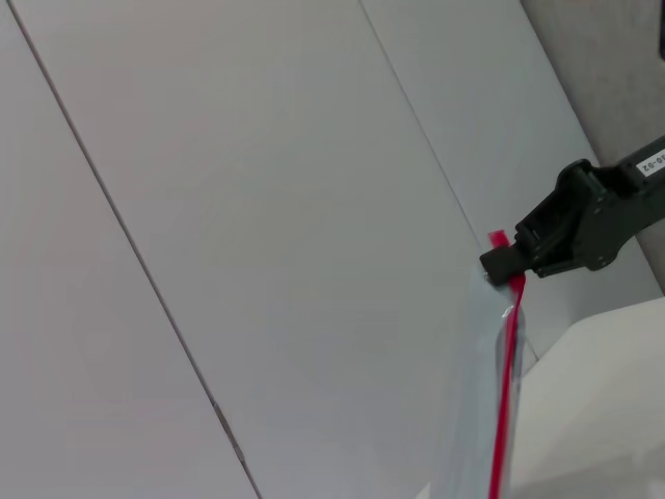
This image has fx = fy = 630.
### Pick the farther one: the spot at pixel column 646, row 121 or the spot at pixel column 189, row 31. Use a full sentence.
Of the spot at pixel column 646, row 121 and the spot at pixel column 189, row 31, the camera is farther from the spot at pixel column 646, row 121.

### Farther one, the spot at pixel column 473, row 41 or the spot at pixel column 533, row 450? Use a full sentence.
Of the spot at pixel column 473, row 41 and the spot at pixel column 533, row 450, the more distant from the viewpoint is the spot at pixel column 473, row 41.

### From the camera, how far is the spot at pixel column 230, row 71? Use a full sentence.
The photo places the spot at pixel column 230, row 71 at a depth of 22.9 in.

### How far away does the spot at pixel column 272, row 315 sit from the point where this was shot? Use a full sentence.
The distance between the camera and the spot at pixel column 272, row 315 comes out to 22.3 in.

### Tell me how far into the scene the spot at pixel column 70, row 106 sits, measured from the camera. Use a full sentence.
The estimated depth of the spot at pixel column 70, row 106 from the camera is 18.8 in.

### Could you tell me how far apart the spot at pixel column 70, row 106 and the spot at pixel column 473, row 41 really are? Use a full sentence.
The distance of the spot at pixel column 70, row 106 from the spot at pixel column 473, row 41 is about 22.6 in.

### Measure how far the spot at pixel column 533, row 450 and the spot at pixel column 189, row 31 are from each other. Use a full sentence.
Going straight from the spot at pixel column 533, row 450 to the spot at pixel column 189, row 31 covers 20.4 in.

